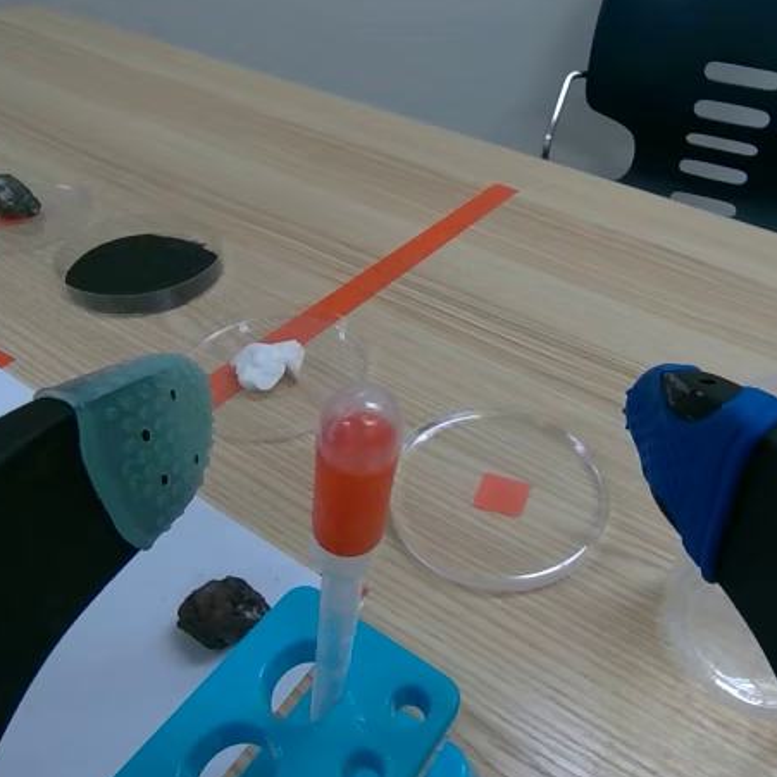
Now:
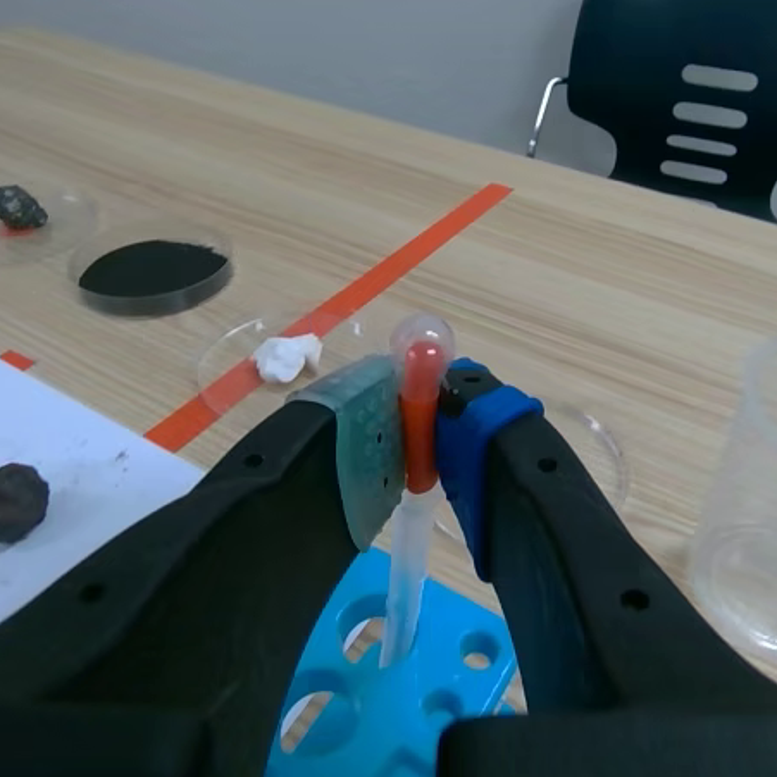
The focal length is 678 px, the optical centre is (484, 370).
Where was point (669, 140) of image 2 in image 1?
[689, 138]
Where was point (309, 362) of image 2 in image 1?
[290, 370]
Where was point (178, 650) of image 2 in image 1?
on the gripper
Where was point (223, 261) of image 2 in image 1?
[212, 258]
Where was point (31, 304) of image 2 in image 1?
[16, 297]
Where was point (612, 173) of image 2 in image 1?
[628, 170]
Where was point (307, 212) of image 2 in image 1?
[303, 209]
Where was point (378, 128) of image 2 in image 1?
[384, 122]
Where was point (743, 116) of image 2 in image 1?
[766, 116]
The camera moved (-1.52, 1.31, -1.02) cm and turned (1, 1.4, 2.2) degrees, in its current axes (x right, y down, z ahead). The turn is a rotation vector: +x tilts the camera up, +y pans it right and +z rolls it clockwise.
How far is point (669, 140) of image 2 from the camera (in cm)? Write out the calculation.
In image 1: (689, 138)
Lens distortion: small
With the camera's turn undone = (689, 138) rotated by (-1, -1.4, -2.2) degrees = (661, 145)
Disparity in x = 661 - 669 = -8 px, too small to triangulate
Depth by eye ~ 108.5 cm
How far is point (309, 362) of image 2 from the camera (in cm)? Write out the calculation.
In image 1: (290, 370)
Lens distortion: small
With the camera's turn undone = (290, 370) rotated by (-1, -1.4, -2.2) degrees = (272, 390)
Disparity in x = 272 - 309 = -37 px
Pixels from centre = 272 - 484 = -212 px
Depth = (focal length * move right - pixels from centre * move ahead) / disparity = (678 * (-1.52) - (-212) * (-1.02)) / (-37) = (-1030.56 - 216.24) / (-37) = -1246.8 / (-37) = 33.7 cm
